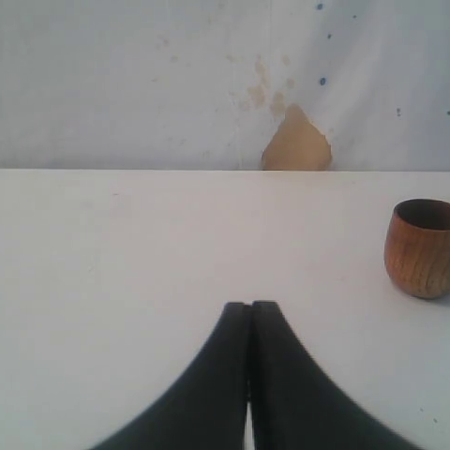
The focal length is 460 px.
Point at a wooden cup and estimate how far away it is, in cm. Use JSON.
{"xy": [427, 247], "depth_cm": 39.9}
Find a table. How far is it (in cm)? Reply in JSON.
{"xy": [86, 282], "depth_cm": 46.9}
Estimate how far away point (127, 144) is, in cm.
77.9
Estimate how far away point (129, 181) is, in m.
0.714
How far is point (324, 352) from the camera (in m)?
0.374
